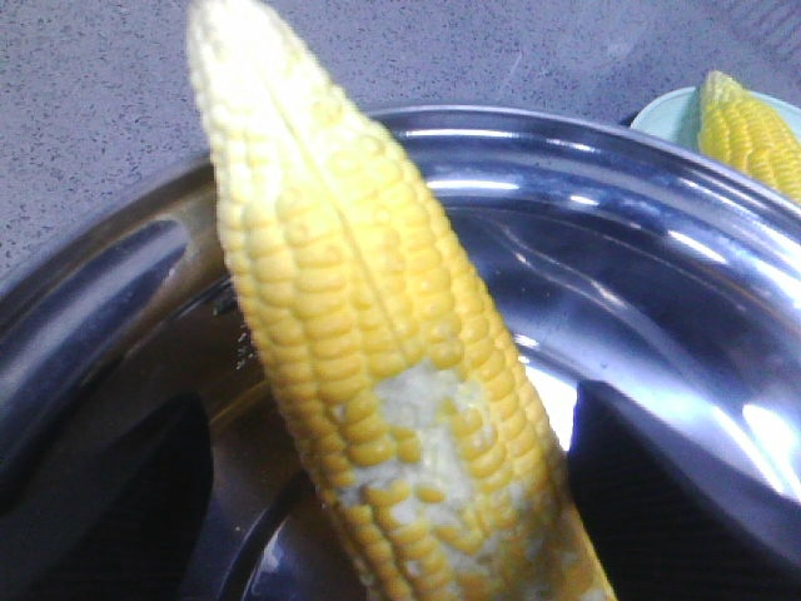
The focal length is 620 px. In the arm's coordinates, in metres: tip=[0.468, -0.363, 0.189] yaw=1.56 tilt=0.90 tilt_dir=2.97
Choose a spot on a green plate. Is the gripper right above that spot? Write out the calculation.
Green plate: pixel (671, 118)
Spot straight below the gripper: (387, 428)
Error right in the image ≈ 0.175 m
Error up in the image ≈ 0.198 m
Image right, in the arm's axes = (cos(yaw), sin(yaw)) = (cos(1.56), sin(1.56)) = (0.011, 1.000)
Image up, in the arm's axes = (-sin(yaw), cos(yaw)) = (-1.000, 0.011)
Move = error right × image right + error up × image up = 0.175 × (0.011, 1.000) + 0.198 × (-1.000, 0.011) = (-0.196, 0.177) m
Goal = tip + move = (0.468, -0.363) + (-0.196, 0.177) = (0.272, -0.186) m
Distance to move = √((-0.196)² + 0.177²) = 0.264 m
Lined up (within 0.02 m)? 0.264 ≥ 0.02, so no
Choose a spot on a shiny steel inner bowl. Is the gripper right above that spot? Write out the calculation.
Shiny steel inner bowl: pixel (641, 266)
Spot straight below the gripper: (387, 428)
Error right in the image ≈ 0.070 m
Error up in the image ≈ 0.049 m
Image right, in the arm's axes = (cos(yaw), sin(yaw)) = (cos(1.56), sin(1.56)) = (0.011, 1.000)
Image up, in the arm's axes = (-sin(yaw), cos(yaw)) = (-1.000, 0.011)
Move = error right × image right + error up × image up = 0.070 × (0.011, 1.000) + 0.049 × (-1.000, 0.011) = (-0.048, 0.071) m
Goal = tip + move = (0.468, -0.363) + (-0.048, 0.071) = (0.420, -0.292) m
Distance to move = √((-0.048)² + 0.071²) = 0.086 m
Lined up (within 0.02 m)? 0.086 ≥ 0.02, so no
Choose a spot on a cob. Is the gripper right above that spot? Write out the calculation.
Cob: pixel (429, 451)
Spot straight below the gripper: (387, 428)
Error right in the image ≈ 0.001 m
Error up in the image ≈ -0.009 m
Image right, in the arm's axes = (cos(yaw), sin(yaw)) = (cos(1.56), sin(1.56)) = (0.011, 1.000)
Image up, in the arm's axes = (-sin(yaw), cos(yaw)) = (-1.000, 0.011)
Move = error right × image right + error up × image up = 0.001 × (0.011, 1.000) + (-0.009) × (-1.000, 0.011) = (0.009, 0.001) m
Goal = tip + move = (0.468, -0.363) + (0.009, 0.001) = (0.477, -0.362) m
Distance to move = √(0.009² + 0.001²) = 0.009 m
Lined up (within 0.02 m)? 0.009 < 0.02, so yes
